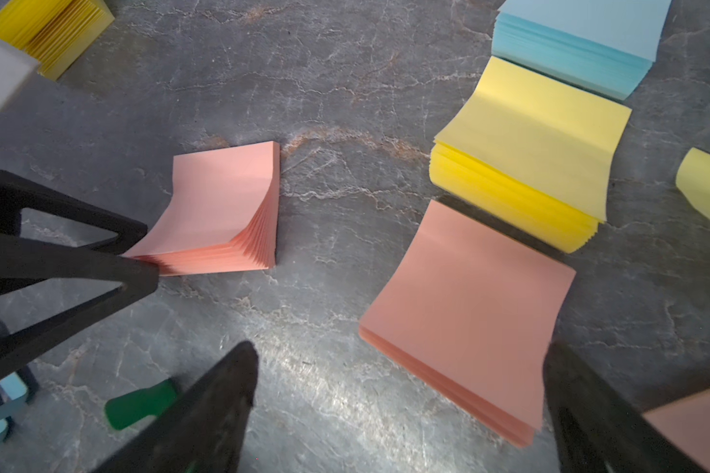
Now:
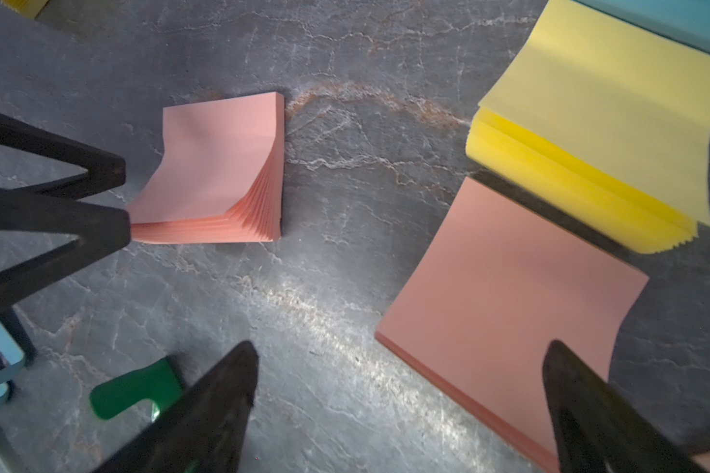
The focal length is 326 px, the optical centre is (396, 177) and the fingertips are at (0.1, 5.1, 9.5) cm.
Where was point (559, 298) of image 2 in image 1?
[510, 295]
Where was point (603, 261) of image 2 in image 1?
[543, 262]
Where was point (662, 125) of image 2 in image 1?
[577, 152]
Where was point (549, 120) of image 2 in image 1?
[489, 151]
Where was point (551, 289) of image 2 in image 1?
[503, 288]
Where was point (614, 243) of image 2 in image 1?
[550, 247]
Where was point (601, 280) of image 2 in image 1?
[542, 278]
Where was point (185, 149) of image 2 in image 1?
[192, 190]
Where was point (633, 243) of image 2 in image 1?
[562, 246]
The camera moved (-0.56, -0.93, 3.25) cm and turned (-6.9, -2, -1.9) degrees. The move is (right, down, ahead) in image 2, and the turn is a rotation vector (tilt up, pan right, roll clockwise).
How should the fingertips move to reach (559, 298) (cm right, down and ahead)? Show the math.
Same point in image 1: (510, 295)
Lens distortion: small
Corrected for the turn = (510, 295) rotated by (6.9, 2, 1.9) degrees = (515, 257)
Parallax in x = 515 - 559 = -44 px
Pixels from centre = 515 - 396 = 119 px
Depth = (focal length * move right - pixels from centre * move ahead) / parallax = (326 * (-0.56) - 119 * 3.25) / (-44) = (-182.56 - 386.75) / (-44) = -569.31 / (-44) = 12.9 cm
Right of the camera ~ 6.5 cm
Down from the camera ~ 4.5 cm
From the fingertips = (right, down, depth) - fingertips = (6.5, 4.5, 12.9) - (0.1, 5.1, 9.5) = (6.4, -0.6, 3.4) cm
Between the fingers? no
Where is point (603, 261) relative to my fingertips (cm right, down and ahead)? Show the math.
Same point in image 1: (543, 262)
Lens distortion: small
Corrected for the turn = (543, 262) rotated by (6.9, 2, 1.9) degrees = (551, 227)
Parallax in x = 551 - 603 = -52 px
Pixels from centre = 551 - 396 = 155 px
Depth = (focal length * move right - pixels from centre * move ahead) / parallax = (326 * (-0.56) - 155 * 3.25) / (-52) = (-182.56 - 503.75) / (-52) = -686.31 / (-52) = 13.2 cm
Right of the camera ~ 8.4 cm
Down from the camera ~ 3.2 cm
From the fingertips = (right, down, depth) - fingertips = (8.4, 3.2, 13.2) - (0.1, 5.1, 9.5) = (8.3, -1.9, 3.7) cm
Between the fingers? no
